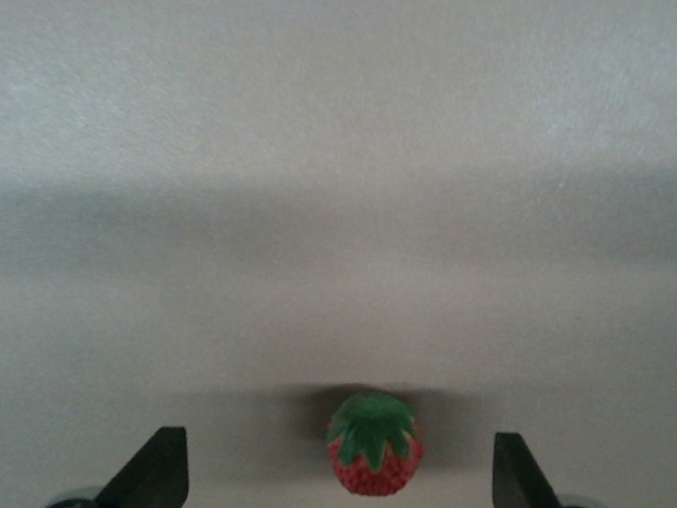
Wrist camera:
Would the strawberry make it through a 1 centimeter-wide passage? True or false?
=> False.
